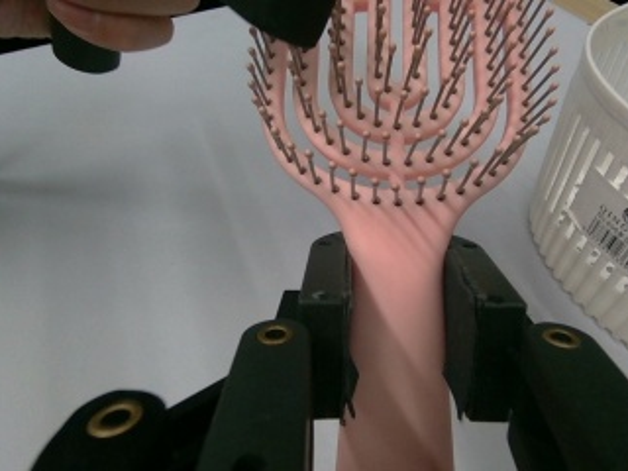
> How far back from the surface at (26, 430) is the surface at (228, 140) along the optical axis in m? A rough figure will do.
0.11 m
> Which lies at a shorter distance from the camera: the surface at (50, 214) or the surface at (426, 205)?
The surface at (426, 205)
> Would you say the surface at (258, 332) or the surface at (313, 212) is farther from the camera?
The surface at (313, 212)
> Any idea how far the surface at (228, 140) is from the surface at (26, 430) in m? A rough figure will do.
0.20 m
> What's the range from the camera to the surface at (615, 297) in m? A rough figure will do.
0.17 m
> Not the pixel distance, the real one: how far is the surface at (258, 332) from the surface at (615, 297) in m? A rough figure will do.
0.17 m
